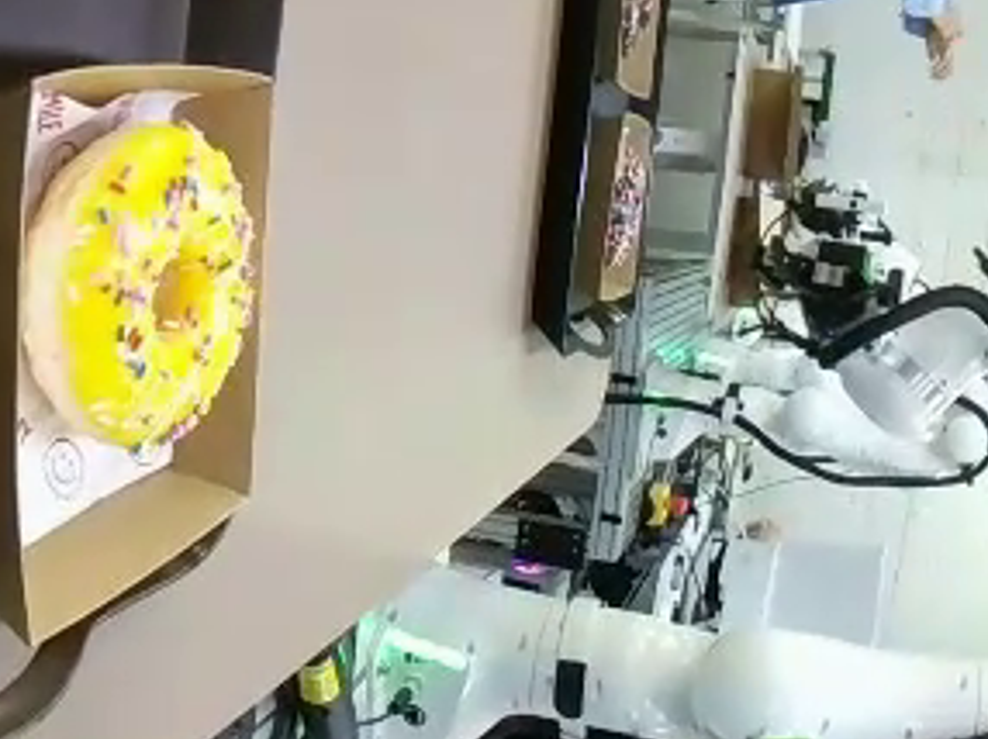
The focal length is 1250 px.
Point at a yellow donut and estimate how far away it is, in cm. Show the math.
Location: (136, 281)
Opposite edges: (136, 126), (136, 450)
Apparent span = 450 - 126 = 324 px
True span ~ 9.3 cm
Distance = focal length * true span / apparent span = 1250 * 9.3 / 324 = 35.9 cm
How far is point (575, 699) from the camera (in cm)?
108.9
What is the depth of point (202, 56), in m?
0.40
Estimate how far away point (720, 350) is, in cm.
302.9
